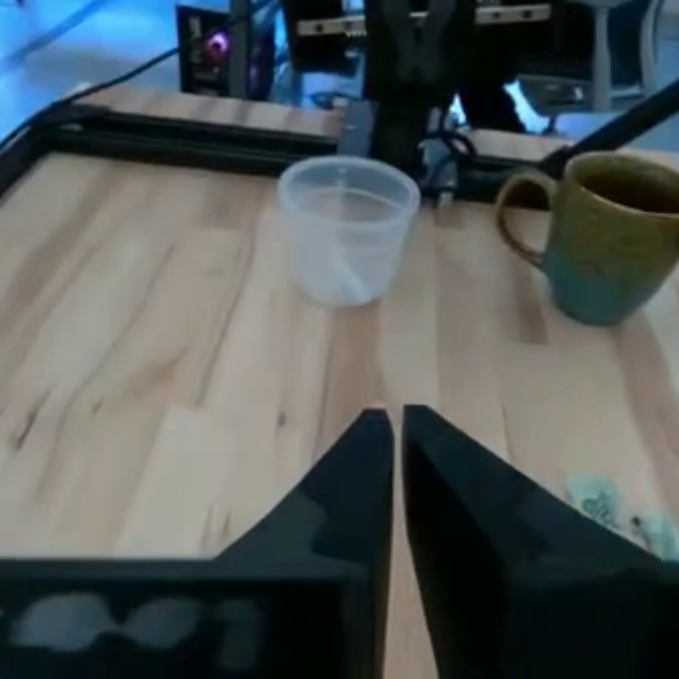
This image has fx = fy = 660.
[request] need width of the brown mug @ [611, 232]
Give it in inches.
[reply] Approx. 5 inches.
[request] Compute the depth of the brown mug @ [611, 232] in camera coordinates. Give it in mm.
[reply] Approx. 457 millimeters.
